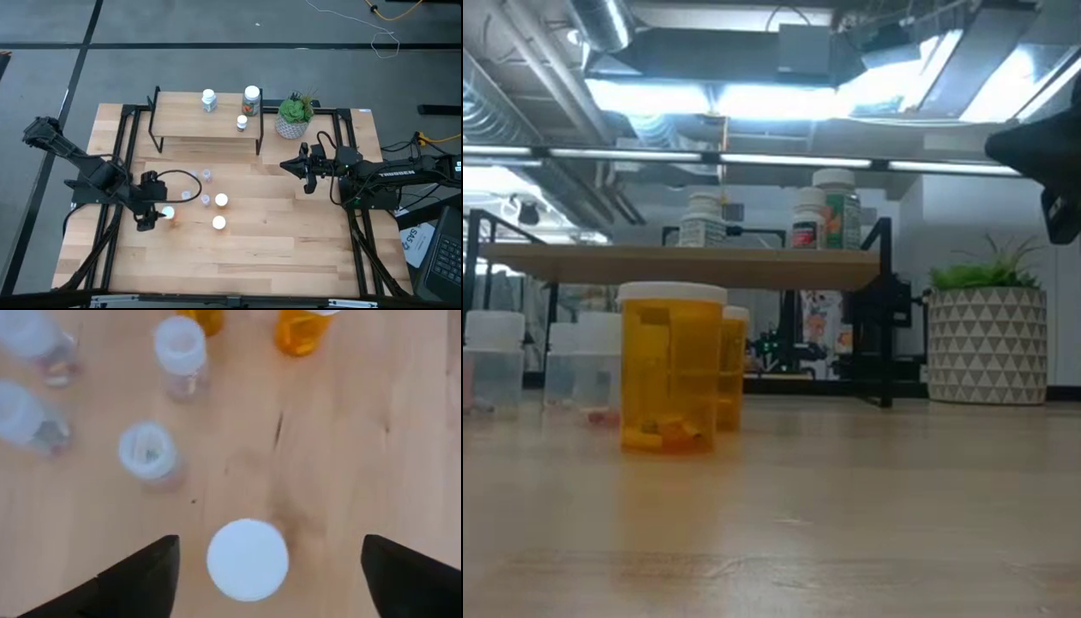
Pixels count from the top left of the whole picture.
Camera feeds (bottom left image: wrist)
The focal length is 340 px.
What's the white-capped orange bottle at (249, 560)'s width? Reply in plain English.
Probably around 4.6 cm.
